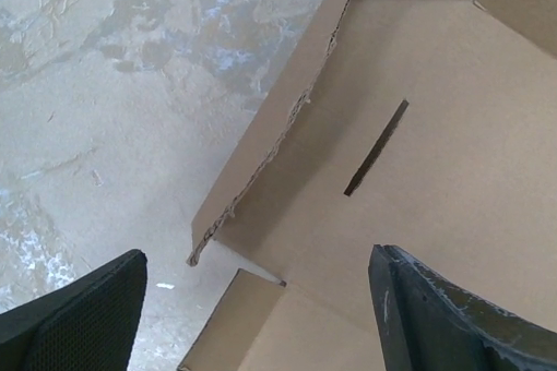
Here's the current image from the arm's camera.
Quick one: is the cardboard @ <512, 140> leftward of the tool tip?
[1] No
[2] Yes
1
